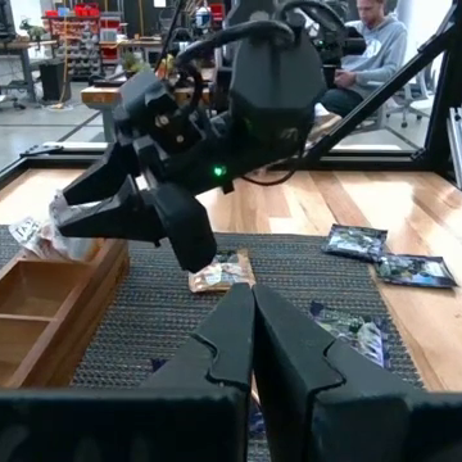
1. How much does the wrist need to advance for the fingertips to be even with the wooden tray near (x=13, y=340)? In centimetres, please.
~16.5 centimeters.
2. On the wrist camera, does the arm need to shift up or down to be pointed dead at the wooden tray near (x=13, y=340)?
Down.
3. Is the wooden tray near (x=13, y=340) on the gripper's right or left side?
Left.
